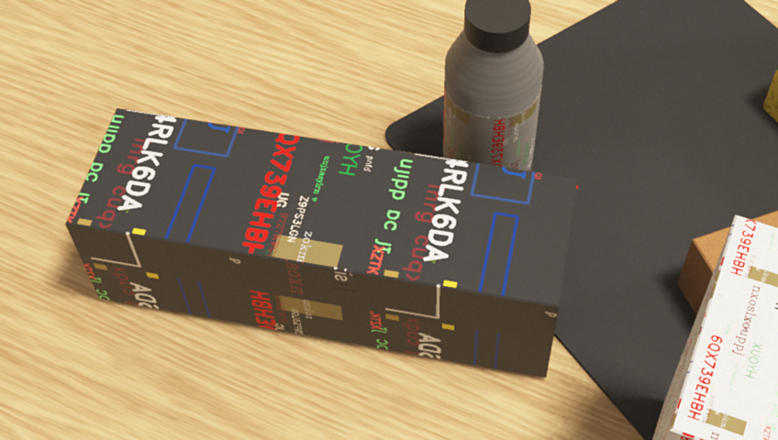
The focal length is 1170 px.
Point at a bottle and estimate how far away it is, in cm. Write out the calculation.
Location: (493, 86)
Edges: (445, 76), (540, 87)
Apparent size = sqrt((540 - 445)^2 + (87 - 76)^2) = 96 px
Actual size: about 4.5 cm
Distance from the camera = focal length * actual size / apparent size = 1170 * 4.5 / 96 = 54.8 cm
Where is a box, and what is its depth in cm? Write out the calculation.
Location: (327, 239)
Edges: (77, 197), (562, 278)
Apparent size = sqrt((562 - 77)^2 + (278 - 197)^2) = 492 px
Actual size: about 22.3 cm
Distance from the camera = focal length * actual size / apparent size = 1170 * 22.3 / 492 = 53.0 cm
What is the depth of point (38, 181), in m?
0.633
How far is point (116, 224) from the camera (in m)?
0.530
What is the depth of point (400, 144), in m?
0.637
